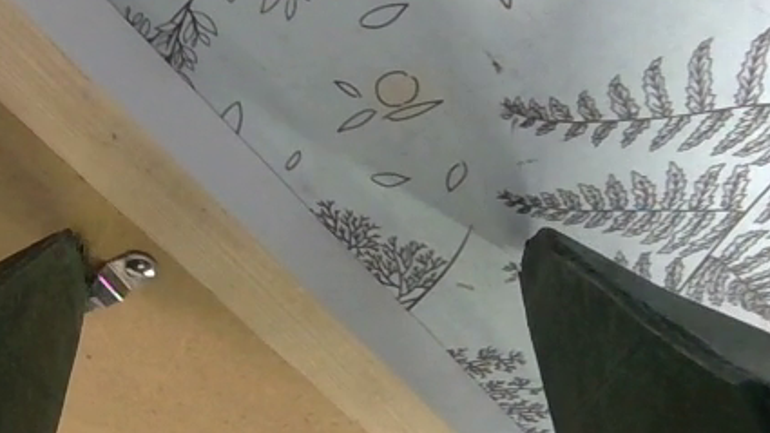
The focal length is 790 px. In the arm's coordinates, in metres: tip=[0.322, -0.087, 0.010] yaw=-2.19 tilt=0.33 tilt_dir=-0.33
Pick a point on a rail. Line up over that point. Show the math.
Rail: at (75, 98)
Going straight down, the gripper lands at: (301, 248)
Error right in the image ≈ -0.032 m
Error up in the image ≈ 0.040 m
Image right, in the arm's axes = (cos(yaw), sin(yaw)) = (cos(-2.19), sin(-2.19)) = (-0.580, -0.814)
Image up, in the arm's axes = (-sin(yaw), cos(yaw)) = (0.814, -0.580)
Move = error right × image right + error up × image up = -0.032 × (-0.580, -0.814) + 0.040 × (0.814, -0.580) = (0.051, 0.003) m
Target = tip + move = (0.322, -0.087) + (0.051, 0.003) = (0.373, -0.084) m
Length of the move = √(0.051² + 0.003²) = 0.051 m
Lined up already (within 0.02 m)? 0.051 ≥ 0.02, so no
